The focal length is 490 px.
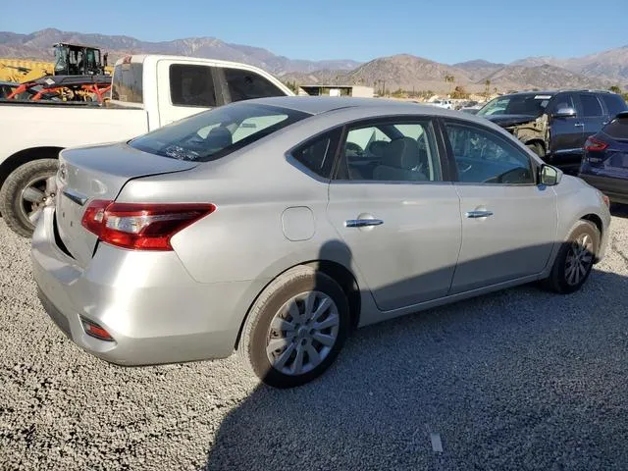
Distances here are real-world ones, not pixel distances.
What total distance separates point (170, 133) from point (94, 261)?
1261 millimetres

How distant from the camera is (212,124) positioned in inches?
130

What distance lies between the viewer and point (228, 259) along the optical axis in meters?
2.37

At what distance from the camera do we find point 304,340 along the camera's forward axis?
2789 mm

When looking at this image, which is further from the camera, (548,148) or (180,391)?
(548,148)

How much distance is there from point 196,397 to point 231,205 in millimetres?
1133

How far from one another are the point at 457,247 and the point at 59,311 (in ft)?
7.90

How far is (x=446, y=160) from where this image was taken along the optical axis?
333 cm

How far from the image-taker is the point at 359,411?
105 inches

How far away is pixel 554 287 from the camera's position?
4.33 metres

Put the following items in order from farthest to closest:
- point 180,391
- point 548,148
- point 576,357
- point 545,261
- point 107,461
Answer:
1. point 548,148
2. point 545,261
3. point 576,357
4. point 180,391
5. point 107,461

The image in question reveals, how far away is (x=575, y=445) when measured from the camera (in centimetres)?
249

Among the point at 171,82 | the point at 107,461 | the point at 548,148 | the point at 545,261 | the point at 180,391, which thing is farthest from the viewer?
the point at 548,148

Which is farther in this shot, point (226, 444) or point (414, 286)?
point (414, 286)

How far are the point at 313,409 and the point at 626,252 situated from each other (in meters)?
4.75

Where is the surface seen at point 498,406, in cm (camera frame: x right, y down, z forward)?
(104, 97, 277)

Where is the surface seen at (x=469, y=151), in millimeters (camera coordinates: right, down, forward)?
(1136, -613, 3592)

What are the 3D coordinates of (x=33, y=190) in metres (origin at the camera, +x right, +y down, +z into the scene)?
(-2.87, -0.46, 5.05)

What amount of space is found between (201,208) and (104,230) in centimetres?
45

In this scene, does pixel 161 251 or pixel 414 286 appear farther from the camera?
pixel 414 286

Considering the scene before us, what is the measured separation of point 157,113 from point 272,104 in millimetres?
2806

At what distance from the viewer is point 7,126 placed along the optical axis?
15.7 feet

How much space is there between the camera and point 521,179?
379 cm
